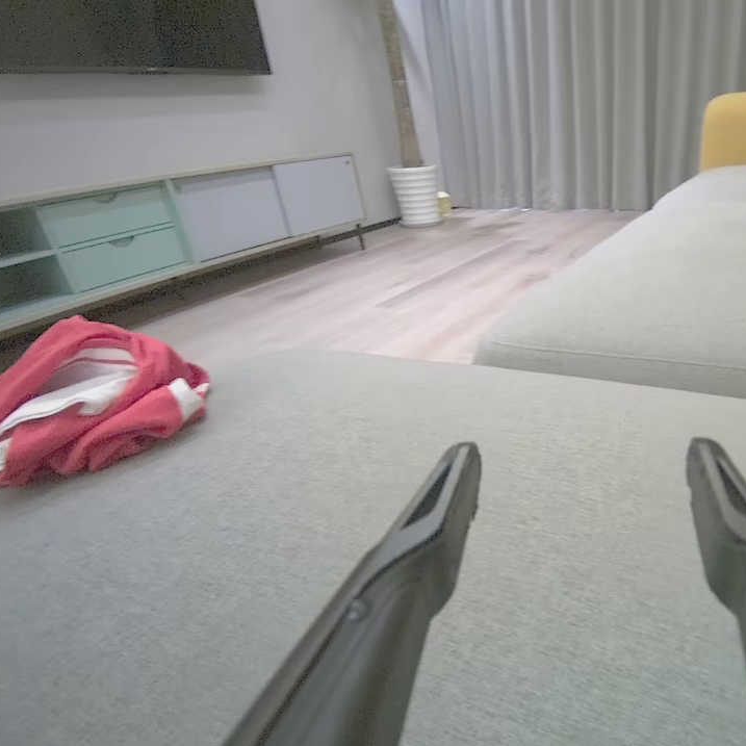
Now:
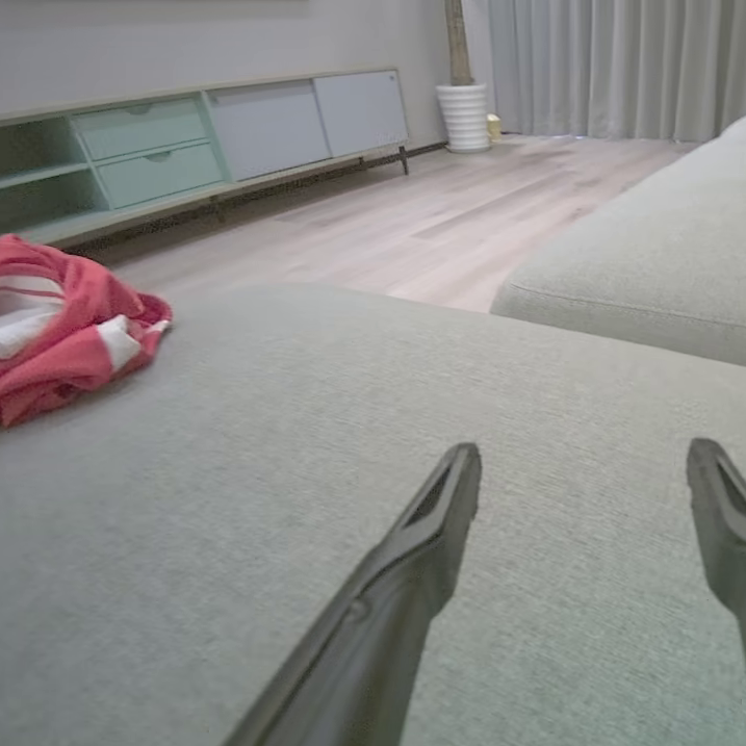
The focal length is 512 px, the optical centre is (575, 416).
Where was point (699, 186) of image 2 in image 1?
[639, 254]
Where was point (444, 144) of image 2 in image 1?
[398, 219]
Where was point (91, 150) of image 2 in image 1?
[56, 237]
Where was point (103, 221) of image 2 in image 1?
[69, 304]
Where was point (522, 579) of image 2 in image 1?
[545, 526]
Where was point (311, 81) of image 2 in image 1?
[271, 168]
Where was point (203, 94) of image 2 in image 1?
[167, 182]
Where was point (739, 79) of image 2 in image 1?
[666, 154]
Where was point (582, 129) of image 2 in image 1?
[527, 202]
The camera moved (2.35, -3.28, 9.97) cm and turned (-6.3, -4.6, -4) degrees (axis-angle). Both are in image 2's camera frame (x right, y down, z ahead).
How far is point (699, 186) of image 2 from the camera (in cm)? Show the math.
In image 1: (639, 254)
Lens distortion: small
Corrected for the turn = (639, 254) rotated by (6.3, 4.6, 4) degrees = (699, 193)
Shift in y = 193 − 186 = 7 px, too small to triangulate
Estimated depth ≈ 75.3 cm
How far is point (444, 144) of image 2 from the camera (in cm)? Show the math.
In image 1: (398, 219)
Lens distortion: small
Corrected for the turn = (398, 219) rotated by (6.3, 4.6, 4) degrees = (452, 146)
Shift in x = 452 − 444 = 8 px, too small to triangulate
Estimated depth ≈ 336.2 cm
